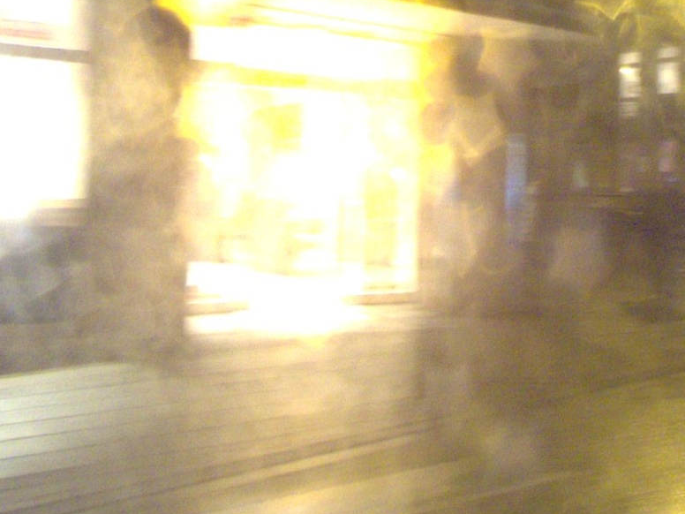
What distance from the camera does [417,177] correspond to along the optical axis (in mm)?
9712

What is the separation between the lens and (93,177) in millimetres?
7357

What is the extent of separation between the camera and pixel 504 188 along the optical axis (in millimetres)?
9891

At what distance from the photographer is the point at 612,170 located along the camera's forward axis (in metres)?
35.9

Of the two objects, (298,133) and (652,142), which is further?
(652,142)

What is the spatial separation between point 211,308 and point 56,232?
1.92m

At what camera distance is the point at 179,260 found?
25.7 ft

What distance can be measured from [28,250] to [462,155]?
461 cm

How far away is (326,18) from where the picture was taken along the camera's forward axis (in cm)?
884

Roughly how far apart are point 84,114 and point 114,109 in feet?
0.79

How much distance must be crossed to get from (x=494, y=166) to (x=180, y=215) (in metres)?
3.78

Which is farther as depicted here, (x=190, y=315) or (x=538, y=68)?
(x=538, y=68)

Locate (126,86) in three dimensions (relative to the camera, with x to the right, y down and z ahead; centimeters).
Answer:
(-185, -140, 743)

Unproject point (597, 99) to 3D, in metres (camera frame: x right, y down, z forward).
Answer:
(10.76, -6.41, 35.90)

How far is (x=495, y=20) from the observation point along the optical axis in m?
8.74

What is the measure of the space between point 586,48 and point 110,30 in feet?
18.6

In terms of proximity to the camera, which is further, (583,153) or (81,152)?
(583,153)

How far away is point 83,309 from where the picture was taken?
24.3 ft

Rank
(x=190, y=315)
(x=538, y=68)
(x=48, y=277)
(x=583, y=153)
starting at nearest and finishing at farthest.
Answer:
1. (x=48, y=277)
2. (x=190, y=315)
3. (x=538, y=68)
4. (x=583, y=153)

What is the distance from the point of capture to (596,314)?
9.59m

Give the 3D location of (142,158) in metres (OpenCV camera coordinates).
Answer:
(-1.74, -0.83, 7.59)

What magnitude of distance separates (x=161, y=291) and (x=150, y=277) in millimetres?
168

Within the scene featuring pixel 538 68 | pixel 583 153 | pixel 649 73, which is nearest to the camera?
pixel 538 68
